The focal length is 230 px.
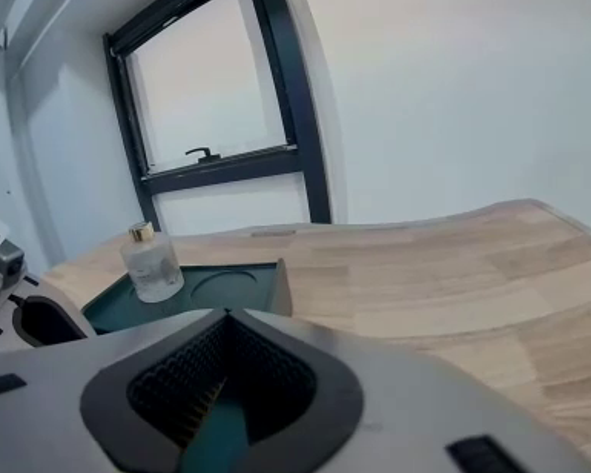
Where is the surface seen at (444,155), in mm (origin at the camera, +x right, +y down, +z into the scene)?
(524, -252, 742)

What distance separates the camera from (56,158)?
716mm

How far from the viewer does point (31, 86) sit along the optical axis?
1.834 feet

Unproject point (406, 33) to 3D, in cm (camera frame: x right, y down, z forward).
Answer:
(40.8, -62.9, 58.4)

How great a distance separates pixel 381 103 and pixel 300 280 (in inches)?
26.08

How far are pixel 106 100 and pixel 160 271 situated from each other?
106.2cm

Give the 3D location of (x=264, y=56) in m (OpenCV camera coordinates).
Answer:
(-0.079, -0.642, 0.677)

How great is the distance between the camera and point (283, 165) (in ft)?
2.668

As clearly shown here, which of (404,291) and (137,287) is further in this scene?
(404,291)

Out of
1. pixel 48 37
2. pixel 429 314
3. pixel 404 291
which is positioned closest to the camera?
pixel 429 314

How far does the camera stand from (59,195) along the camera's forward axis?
81.6cm

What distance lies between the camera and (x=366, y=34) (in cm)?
60.8

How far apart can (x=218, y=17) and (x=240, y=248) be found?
87.4cm

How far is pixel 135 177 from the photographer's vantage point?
3.005 feet

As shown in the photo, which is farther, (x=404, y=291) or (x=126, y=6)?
(x=126, y=6)

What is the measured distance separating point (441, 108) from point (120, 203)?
1.346m

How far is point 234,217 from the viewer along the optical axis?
0.971 meters

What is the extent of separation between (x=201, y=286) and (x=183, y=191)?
0.835 meters

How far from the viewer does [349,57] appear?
0.654 meters

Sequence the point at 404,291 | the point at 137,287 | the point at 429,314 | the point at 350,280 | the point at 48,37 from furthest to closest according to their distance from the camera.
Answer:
1. the point at 48,37
2. the point at 350,280
3. the point at 404,291
4. the point at 429,314
5. the point at 137,287

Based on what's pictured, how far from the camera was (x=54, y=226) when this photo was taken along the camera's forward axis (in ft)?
3.139

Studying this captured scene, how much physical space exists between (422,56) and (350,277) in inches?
29.70

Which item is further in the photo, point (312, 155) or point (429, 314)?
point (312, 155)
